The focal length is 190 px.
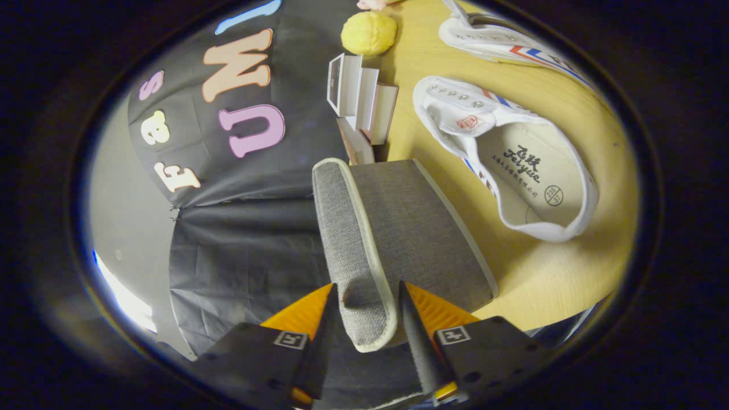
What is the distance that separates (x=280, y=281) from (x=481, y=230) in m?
0.895

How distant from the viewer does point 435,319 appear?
0.257 ft

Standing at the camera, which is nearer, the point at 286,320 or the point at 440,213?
the point at 286,320

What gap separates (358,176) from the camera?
26.0cm

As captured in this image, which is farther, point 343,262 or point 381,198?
point 381,198

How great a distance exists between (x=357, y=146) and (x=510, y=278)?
0.405 meters

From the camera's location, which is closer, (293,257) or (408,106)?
(408,106)

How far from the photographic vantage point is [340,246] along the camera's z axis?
0.562ft

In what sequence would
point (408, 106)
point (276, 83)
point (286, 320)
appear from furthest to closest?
point (276, 83), point (408, 106), point (286, 320)

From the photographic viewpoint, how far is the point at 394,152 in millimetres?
407

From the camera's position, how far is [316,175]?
24.6 cm

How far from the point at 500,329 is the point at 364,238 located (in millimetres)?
132

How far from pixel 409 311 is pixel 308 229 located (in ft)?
3.200

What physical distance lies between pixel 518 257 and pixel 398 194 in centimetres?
17.4

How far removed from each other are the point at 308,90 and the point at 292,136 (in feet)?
0.929

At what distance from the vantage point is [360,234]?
16.5 centimetres

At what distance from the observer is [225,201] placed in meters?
0.990

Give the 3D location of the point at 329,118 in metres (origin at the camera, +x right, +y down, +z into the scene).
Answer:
(-0.168, -0.475, 0.794)

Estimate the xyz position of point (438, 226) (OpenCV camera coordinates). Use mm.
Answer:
(90, 30, 214)

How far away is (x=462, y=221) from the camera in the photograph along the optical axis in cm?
22.6

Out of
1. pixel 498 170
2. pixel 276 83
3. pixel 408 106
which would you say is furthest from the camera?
pixel 276 83

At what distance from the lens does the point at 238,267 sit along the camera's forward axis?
0.771 m

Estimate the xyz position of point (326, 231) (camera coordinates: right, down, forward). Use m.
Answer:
(-0.040, 0.031, 0.191)
